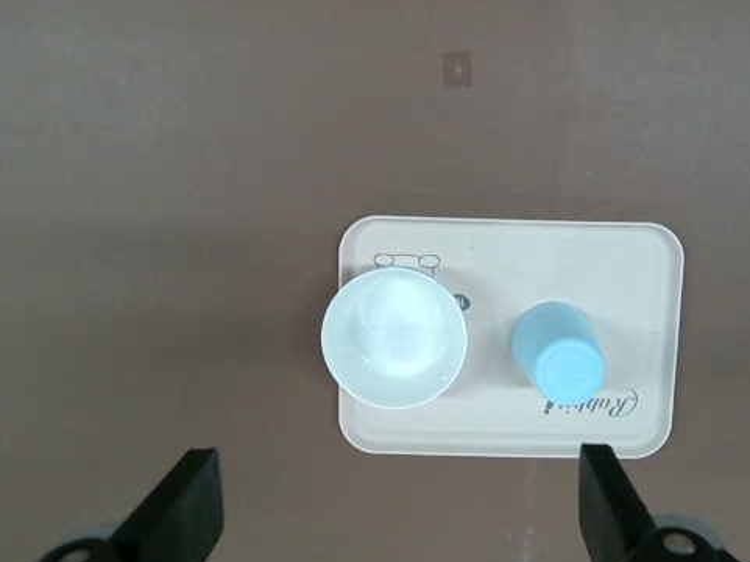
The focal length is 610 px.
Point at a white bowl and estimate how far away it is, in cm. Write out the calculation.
Location: (393, 339)
Opposite edges: (321, 338), (466, 338)
Size in pixels = 466 - 321 = 145 px
True size ≈ 11.9 cm
Depth = focal length * true size / size in pixels = 610 * 11.9 / 145 = 50.1 cm
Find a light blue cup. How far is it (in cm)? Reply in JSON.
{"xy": [560, 350], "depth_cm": 46.8}
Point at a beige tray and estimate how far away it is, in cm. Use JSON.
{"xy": [624, 256], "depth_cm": 54.3}
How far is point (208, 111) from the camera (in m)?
0.530
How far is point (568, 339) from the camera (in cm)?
47.0
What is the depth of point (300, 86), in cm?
52.7
